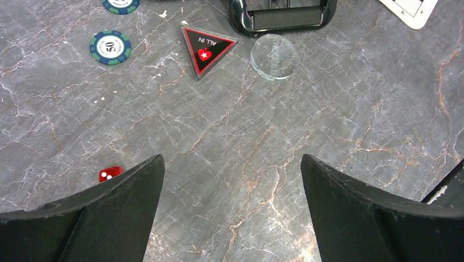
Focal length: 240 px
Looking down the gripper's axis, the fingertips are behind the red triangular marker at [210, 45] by 164 mm.
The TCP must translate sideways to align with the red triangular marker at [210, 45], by 25 mm left.
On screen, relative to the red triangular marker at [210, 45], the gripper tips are lower.
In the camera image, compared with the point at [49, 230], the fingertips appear higher.
